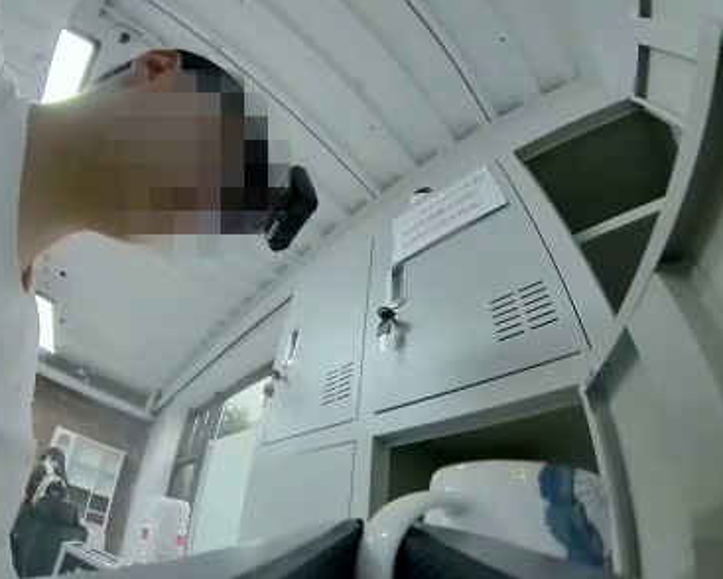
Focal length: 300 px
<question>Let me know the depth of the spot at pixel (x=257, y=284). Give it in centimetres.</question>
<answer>232.6 cm</answer>
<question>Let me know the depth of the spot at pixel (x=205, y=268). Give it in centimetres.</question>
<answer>221.8 cm</answer>
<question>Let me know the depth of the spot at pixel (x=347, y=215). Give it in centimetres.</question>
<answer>189.2 cm</answer>
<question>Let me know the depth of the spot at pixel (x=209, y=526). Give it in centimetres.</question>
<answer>179.1 cm</answer>
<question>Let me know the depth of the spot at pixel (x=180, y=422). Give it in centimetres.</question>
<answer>334.8 cm</answer>
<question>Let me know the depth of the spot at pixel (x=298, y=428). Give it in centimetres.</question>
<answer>45.3 cm</answer>
